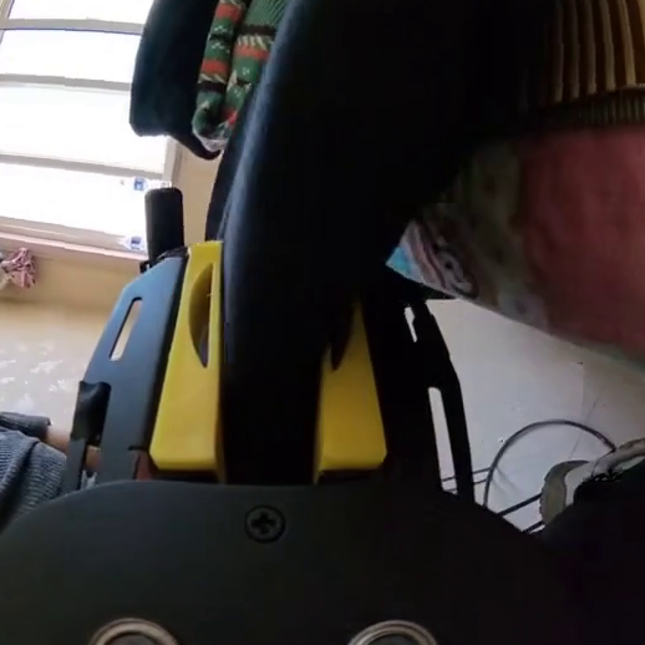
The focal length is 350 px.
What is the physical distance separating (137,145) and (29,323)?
1130mm

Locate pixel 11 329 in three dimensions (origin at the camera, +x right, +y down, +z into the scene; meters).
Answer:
(-1.476, 0.104, 1.271)

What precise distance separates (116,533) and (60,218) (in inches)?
87.29

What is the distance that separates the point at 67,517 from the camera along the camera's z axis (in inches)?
1.72

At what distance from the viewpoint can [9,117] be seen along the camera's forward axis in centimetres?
127.7

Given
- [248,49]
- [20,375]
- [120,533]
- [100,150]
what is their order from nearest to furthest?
[120,533]
[248,49]
[20,375]
[100,150]

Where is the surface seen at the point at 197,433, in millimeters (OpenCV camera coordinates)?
(-24, 23, 66)

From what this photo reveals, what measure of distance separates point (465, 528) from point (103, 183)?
2.12 metres

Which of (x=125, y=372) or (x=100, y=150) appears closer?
(x=125, y=372)

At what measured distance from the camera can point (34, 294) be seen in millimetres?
1577

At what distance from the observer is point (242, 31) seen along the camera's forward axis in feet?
1.36

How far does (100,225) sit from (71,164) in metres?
0.40

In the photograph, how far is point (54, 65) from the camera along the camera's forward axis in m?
1.23

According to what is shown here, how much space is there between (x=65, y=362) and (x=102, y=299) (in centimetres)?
61.2

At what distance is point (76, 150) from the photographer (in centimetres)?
147.4

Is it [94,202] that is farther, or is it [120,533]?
[94,202]

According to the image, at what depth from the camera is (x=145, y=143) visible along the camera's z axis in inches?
61.51

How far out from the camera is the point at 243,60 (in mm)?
414

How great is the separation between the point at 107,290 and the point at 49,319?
1.217 ft

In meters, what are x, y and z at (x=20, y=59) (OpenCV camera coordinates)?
(-1.763, -1.493, 1.148)

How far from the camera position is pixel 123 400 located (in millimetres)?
68

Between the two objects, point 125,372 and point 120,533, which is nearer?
point 120,533

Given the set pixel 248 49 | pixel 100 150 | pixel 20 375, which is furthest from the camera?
pixel 100 150
